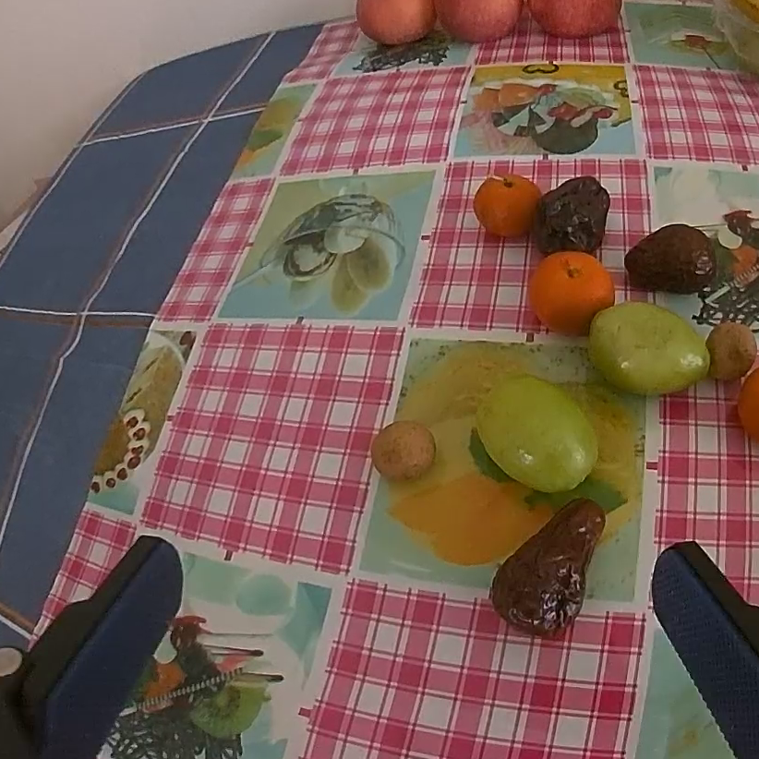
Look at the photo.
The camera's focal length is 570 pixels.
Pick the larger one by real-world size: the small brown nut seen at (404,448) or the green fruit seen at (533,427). The green fruit
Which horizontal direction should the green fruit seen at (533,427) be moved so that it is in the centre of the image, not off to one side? Left
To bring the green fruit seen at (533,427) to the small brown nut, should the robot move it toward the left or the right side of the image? Left
